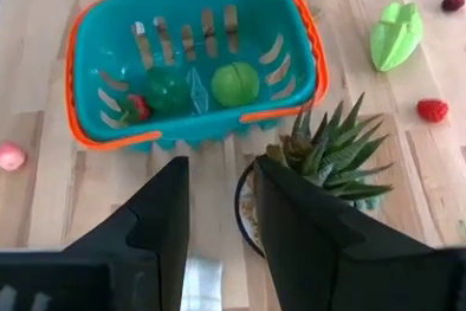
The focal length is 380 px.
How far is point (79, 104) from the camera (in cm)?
34.9
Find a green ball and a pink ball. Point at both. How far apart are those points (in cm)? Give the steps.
Green ball: at (235, 83), depth ≈ 39.3 cm
Pink ball: at (10, 154), depth ≈ 41.3 cm
Gap across the image ≈ 25.3 cm
Depth gap = 41.3 - 39.3 = 2.0 cm
Distance = √(gap across the image² + depth gap²) = √(25.3² + 2.0²) = 25.4 cm
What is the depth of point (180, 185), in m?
0.09
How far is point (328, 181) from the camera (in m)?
0.29
